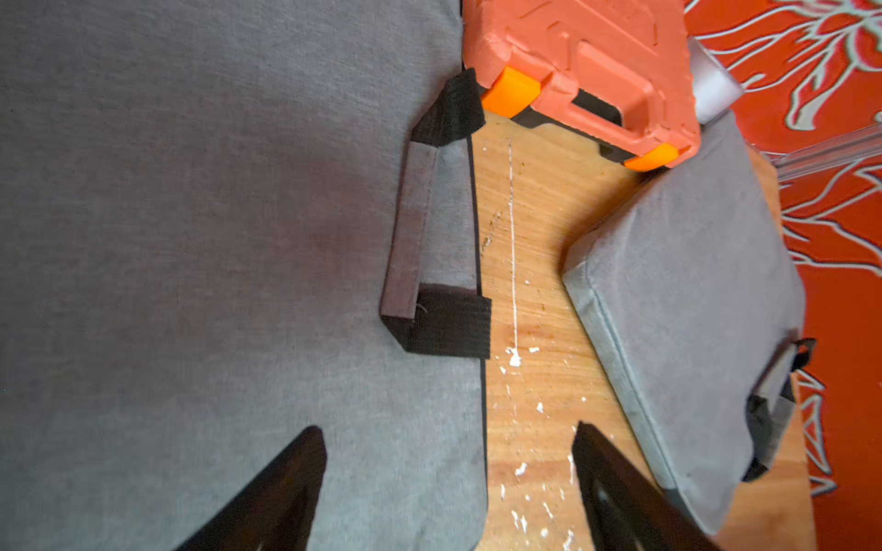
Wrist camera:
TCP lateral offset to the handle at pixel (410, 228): Left 2 centimetres.
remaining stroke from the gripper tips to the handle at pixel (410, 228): 11 centimetres.
